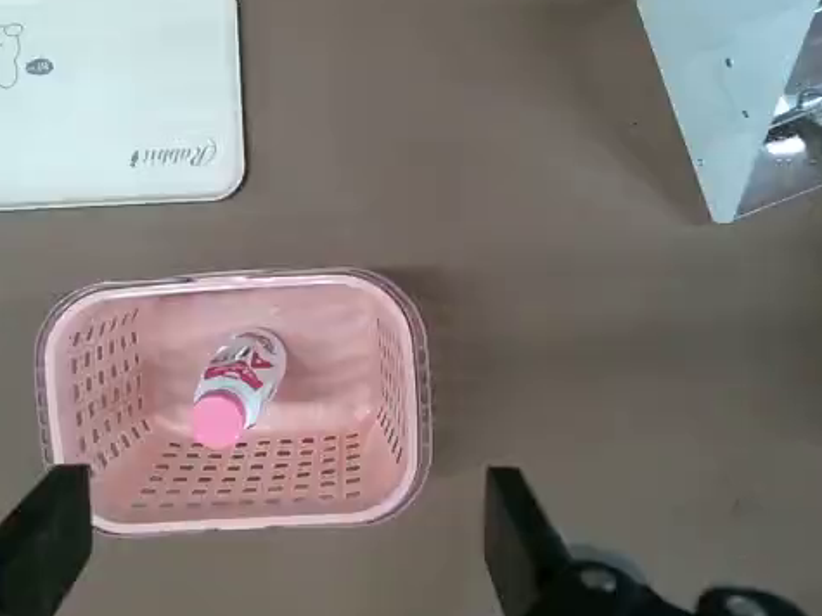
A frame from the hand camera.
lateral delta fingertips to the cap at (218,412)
I'd say 74 millimeters to the left.
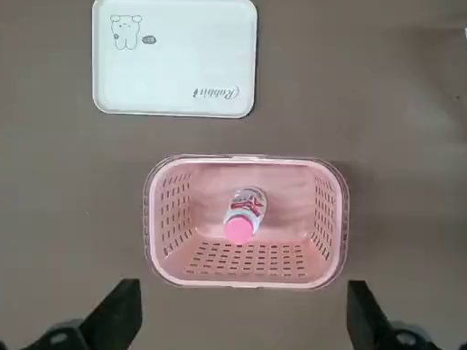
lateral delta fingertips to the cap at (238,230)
I'd say 33 millimeters to the left.
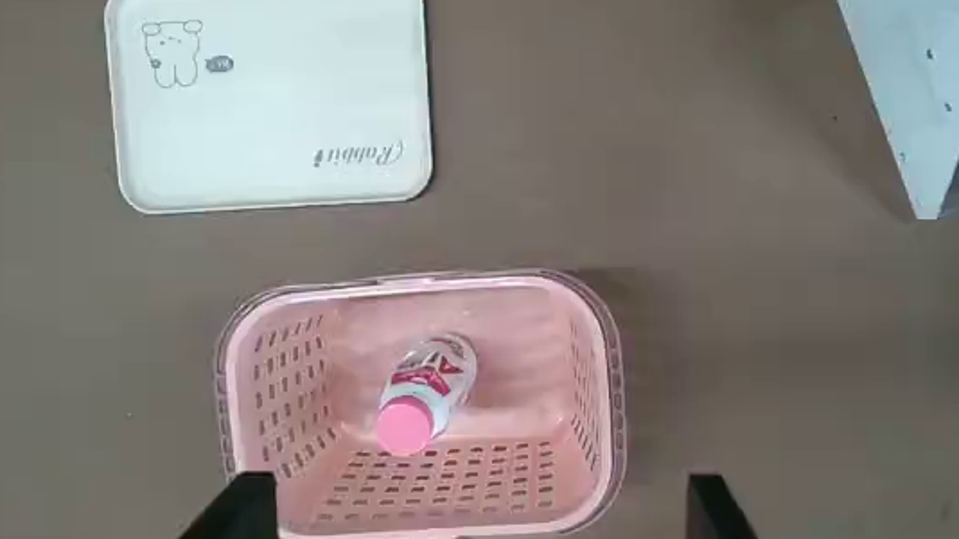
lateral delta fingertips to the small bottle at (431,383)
I'd say 65 millimeters to the left.
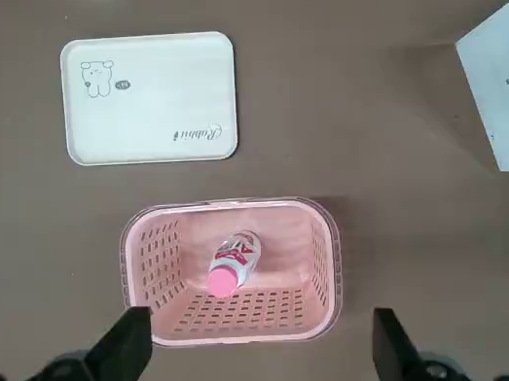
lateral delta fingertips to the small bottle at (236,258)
I'd say 64 millimeters to the left.
